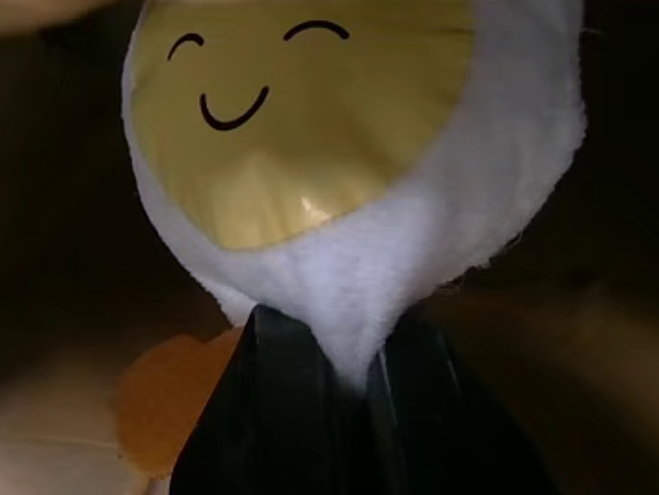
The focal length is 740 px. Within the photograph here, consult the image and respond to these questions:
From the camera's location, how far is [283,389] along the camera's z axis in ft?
0.235

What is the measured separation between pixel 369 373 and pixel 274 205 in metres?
0.021

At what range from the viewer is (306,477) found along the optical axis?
0.211 feet

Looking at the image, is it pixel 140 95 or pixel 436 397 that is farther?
pixel 140 95

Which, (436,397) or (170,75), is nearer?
(436,397)

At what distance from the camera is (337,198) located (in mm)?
81

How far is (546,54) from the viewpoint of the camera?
0.088m

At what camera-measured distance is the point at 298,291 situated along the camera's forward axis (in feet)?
0.269

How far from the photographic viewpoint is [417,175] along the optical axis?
0.260ft

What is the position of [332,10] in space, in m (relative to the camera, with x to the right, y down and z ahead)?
(0.000, -0.029, 0.088)

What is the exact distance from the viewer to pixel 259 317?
3.29 inches

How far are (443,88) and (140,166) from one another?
46mm

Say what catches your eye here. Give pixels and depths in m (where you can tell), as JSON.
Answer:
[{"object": "toy", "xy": [157, 406]}, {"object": "egg", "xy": [349, 136], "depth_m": 0.081}]

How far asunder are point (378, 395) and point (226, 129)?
38 millimetres

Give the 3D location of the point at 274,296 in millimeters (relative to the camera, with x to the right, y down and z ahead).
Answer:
(-6, 6, 85)

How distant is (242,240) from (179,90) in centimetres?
2.5

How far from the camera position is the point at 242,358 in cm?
7.6
